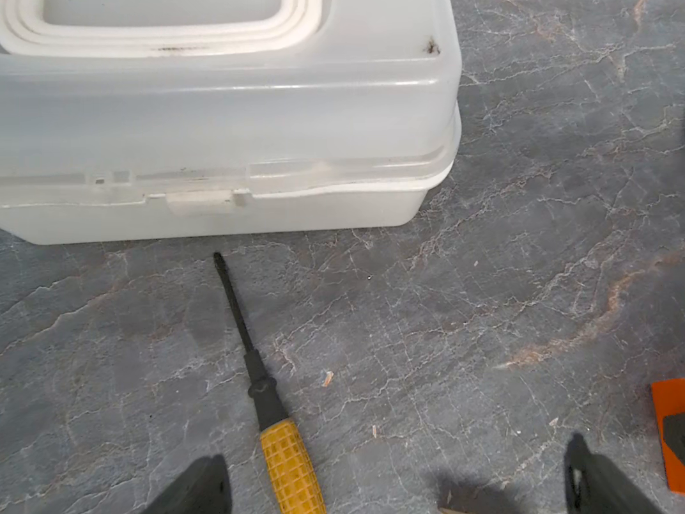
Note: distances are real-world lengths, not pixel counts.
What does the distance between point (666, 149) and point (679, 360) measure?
16.3cm

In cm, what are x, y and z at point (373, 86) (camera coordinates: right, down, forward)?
(1.4, -6.6, 17.4)

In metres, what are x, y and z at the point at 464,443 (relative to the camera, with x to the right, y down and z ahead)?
(0.074, 0.104, 0.251)

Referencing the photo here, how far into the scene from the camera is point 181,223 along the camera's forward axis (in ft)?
0.864

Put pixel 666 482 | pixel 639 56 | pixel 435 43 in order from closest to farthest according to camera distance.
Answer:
pixel 435 43, pixel 666 482, pixel 639 56

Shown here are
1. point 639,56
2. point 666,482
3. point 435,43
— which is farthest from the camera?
point 639,56

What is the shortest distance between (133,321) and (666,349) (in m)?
0.344

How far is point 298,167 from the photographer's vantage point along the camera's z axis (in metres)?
0.212

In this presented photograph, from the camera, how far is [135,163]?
0.205m

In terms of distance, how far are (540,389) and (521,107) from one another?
206 millimetres

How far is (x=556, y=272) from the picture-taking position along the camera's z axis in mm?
286

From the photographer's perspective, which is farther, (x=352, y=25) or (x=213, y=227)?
(x=213, y=227)

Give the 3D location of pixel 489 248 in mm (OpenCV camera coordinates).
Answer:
(105, -6, 292)

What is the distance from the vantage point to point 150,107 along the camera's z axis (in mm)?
180

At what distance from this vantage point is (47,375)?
264mm

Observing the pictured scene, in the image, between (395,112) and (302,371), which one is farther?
(302,371)

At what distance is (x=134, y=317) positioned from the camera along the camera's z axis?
0.274 m

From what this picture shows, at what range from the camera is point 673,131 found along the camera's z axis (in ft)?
1.076

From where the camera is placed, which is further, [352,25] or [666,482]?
[666,482]

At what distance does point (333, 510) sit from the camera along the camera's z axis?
0.241 metres

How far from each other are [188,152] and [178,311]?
110 mm

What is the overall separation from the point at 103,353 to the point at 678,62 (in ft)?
1.642

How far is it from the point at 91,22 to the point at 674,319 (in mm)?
371
